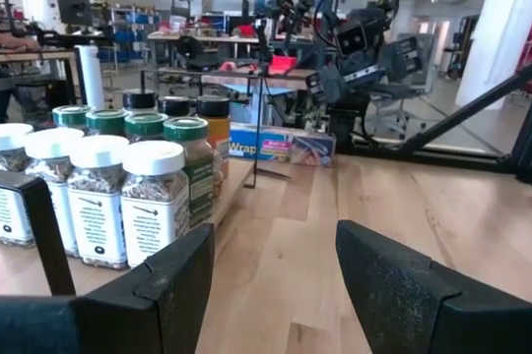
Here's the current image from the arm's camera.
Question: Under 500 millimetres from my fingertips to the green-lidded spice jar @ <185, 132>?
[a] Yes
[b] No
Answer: [a] Yes

